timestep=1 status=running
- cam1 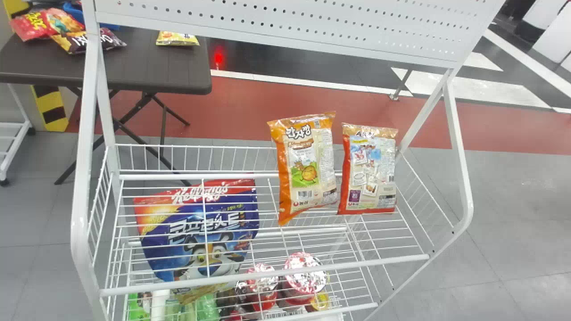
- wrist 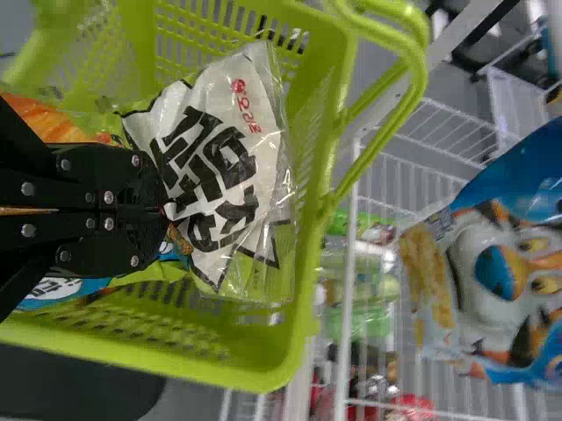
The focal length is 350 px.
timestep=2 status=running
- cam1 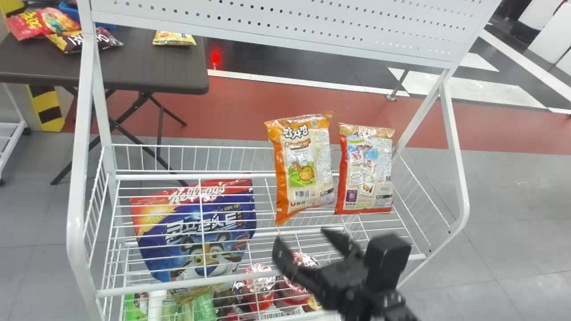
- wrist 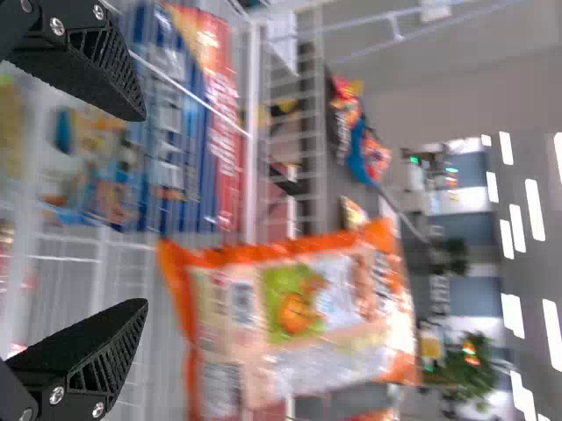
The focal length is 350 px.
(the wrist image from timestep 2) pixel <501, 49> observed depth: 1.43 m
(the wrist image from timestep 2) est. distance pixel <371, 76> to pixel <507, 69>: 0.59 m
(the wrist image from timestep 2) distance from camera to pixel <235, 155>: 0.44 m
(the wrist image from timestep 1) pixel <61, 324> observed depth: 0.25 m
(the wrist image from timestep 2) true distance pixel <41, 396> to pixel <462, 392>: 7.93 m
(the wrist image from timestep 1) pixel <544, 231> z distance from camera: 0.32 m
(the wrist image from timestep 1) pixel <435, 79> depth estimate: 1.79 m
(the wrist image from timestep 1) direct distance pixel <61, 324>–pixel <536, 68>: 2.63 m
